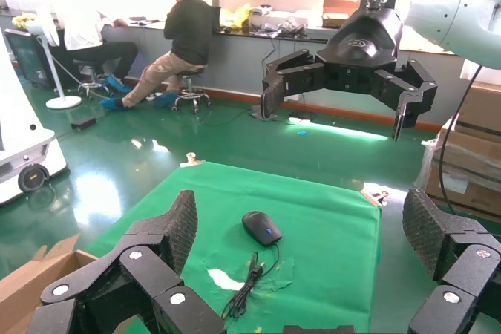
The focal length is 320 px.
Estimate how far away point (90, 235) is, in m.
1.80
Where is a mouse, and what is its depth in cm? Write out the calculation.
Pixel: (262, 228)
Edges: (250, 236), (272, 219)
Span in the image = √((272 - 250)² + (236 - 219)²) = 28 px
True span ≈ 5.9 cm
Distance = focal length · true span / span in the image = 320 · 5.9 / 28 = 67.4 cm
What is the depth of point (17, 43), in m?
3.35
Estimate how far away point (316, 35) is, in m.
2.94
